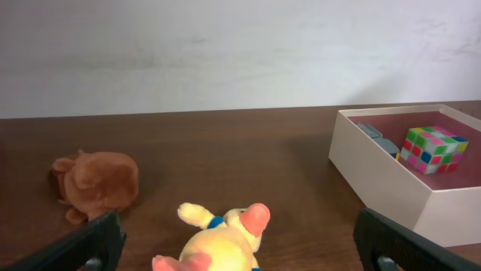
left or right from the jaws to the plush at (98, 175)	left
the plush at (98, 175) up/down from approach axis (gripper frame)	down by 3.9 inches
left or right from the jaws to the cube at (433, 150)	right
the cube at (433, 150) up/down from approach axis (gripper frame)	down by 4.3 inches
